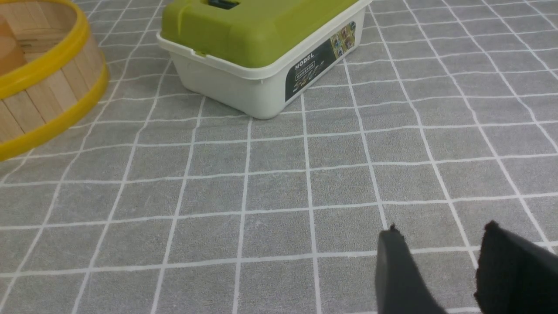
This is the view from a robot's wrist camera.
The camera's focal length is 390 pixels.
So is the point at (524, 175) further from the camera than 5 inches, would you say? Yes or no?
Yes
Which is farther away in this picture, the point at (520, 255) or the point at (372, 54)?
The point at (372, 54)
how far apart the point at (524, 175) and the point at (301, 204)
6.5 inches
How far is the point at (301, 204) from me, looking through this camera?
11.4 inches
